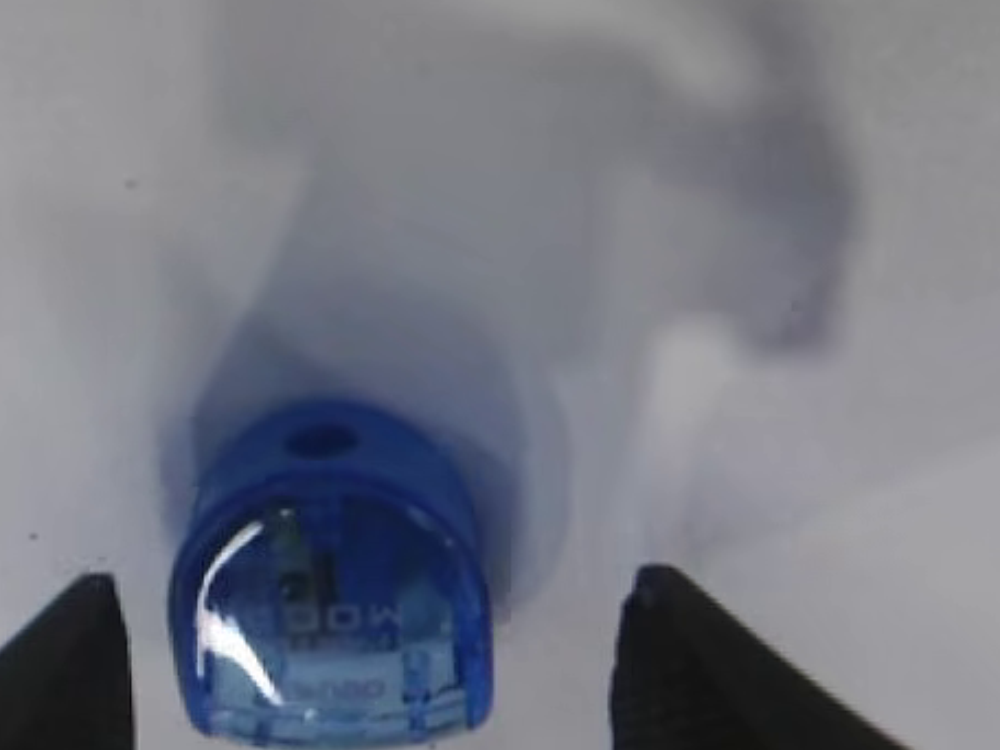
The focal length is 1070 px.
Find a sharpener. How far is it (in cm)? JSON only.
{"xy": [332, 606], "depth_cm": 11.7}
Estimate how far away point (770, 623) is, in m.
0.14
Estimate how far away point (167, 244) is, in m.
0.12
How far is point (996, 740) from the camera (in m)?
0.14
